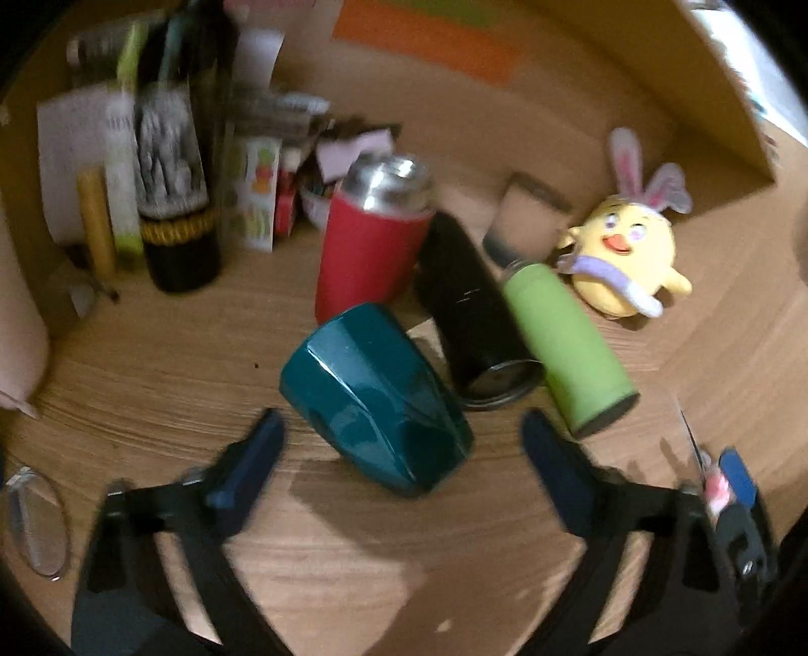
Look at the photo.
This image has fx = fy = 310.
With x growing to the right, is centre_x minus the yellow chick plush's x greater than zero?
No

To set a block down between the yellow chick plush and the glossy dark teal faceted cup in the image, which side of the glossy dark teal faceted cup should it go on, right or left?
Right

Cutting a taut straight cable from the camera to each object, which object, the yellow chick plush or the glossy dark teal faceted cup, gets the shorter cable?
The glossy dark teal faceted cup

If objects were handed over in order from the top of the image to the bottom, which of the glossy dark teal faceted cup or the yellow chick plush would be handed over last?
The glossy dark teal faceted cup

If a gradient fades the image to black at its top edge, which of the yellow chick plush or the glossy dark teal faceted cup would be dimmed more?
The yellow chick plush

